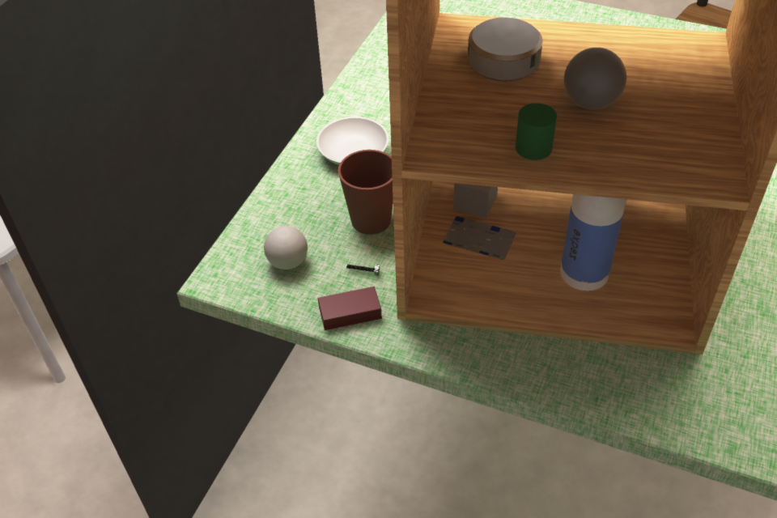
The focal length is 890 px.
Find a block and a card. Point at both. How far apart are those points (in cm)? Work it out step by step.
Block: pixel (350, 307), depth ≈ 110.3 cm
Card: pixel (479, 237), depth ≈ 119.0 cm
Gap across the image ≈ 19.0 cm
Depth gap = 119.0 - 110.3 = 8.7 cm
Distance = √(gap across the image² + depth gap²) = √(19.0² + 8.7²) = 20.9 cm
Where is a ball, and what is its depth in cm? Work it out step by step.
Location: (595, 78)
Opposite edges: (566, 92), (623, 64)
Apparent size = √((623 - 566)² + (92 - 64)²) = 64 px
Real size ≈ 6.5 cm
Distance from the camera = focal length · real size / apparent size = 890 · 6.5 / 64 = 90.4 cm
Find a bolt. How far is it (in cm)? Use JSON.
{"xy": [365, 269], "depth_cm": 116.1}
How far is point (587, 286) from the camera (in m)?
1.12
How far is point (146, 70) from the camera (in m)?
1.35
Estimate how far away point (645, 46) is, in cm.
106.6
